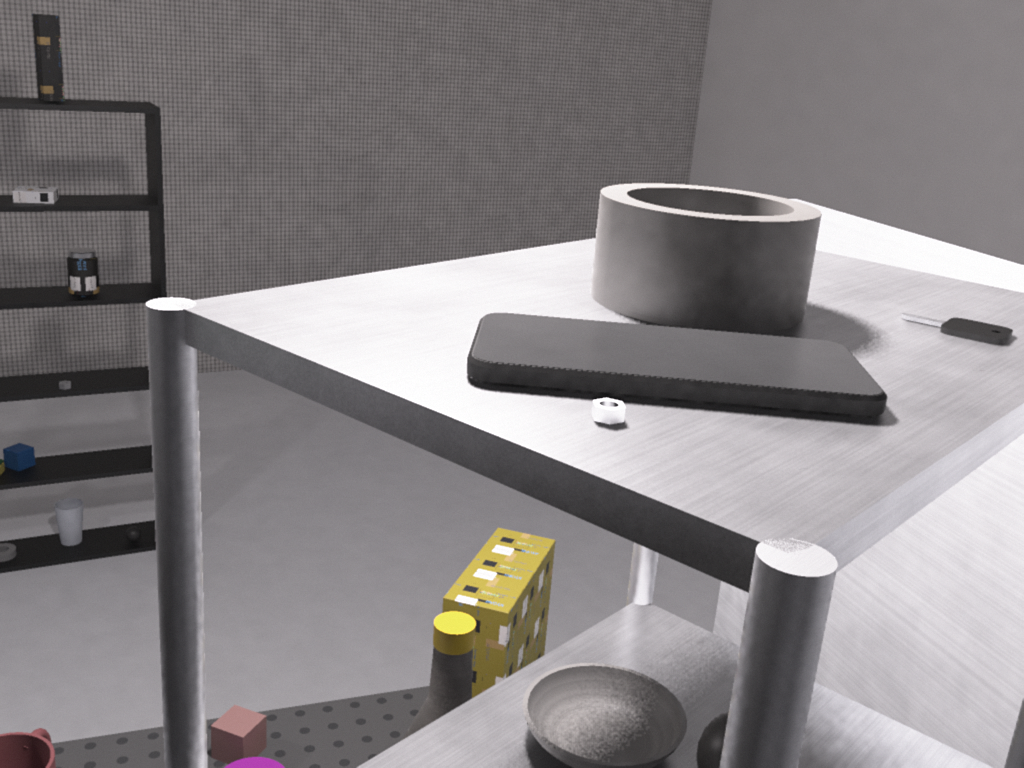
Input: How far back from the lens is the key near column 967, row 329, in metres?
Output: 0.469
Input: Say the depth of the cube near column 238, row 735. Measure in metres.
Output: 1.013
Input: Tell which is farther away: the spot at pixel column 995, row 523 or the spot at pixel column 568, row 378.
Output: spot at pixel column 995, row 523
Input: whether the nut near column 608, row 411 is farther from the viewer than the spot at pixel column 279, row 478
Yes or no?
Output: no
